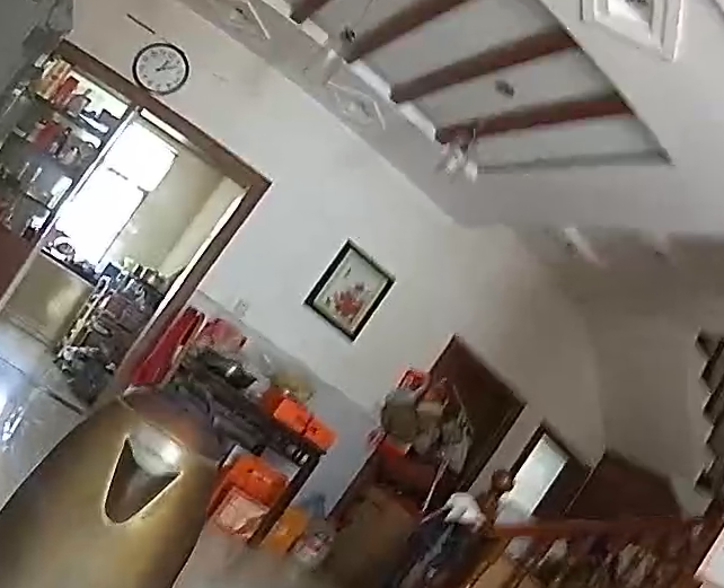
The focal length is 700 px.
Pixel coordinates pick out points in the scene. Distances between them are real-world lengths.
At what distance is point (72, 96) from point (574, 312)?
4.197 metres

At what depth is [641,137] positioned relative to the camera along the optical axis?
3044mm

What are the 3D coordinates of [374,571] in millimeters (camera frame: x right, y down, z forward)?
(129, 1950, 4654)

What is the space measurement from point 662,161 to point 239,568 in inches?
115.76

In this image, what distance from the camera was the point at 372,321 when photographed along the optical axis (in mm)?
5076

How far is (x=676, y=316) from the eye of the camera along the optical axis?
4.715 m

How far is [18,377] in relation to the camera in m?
3.890

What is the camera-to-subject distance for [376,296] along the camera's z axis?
5.085m

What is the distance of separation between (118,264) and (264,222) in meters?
1.058

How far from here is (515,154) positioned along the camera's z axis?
3995 millimetres

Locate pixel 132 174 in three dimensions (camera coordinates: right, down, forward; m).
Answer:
(-1.553, -0.891, 4.654)

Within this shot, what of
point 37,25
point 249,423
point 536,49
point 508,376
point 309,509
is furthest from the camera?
point 508,376

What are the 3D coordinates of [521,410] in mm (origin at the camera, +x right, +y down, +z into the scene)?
(1337, 904, 5610)

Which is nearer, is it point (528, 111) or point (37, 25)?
point (37, 25)

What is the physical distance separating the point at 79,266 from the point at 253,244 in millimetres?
1219

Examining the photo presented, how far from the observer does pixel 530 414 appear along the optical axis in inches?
221.92

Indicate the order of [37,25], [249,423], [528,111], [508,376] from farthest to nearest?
1. [508,376]
2. [249,423]
3. [528,111]
4. [37,25]

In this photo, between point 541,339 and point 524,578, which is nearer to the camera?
point 524,578

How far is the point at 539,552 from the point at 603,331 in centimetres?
284.5

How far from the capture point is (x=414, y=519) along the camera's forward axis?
4.826 meters

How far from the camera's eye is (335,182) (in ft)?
16.166

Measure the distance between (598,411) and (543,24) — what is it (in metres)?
3.956

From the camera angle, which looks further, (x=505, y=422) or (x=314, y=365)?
(x=505, y=422)
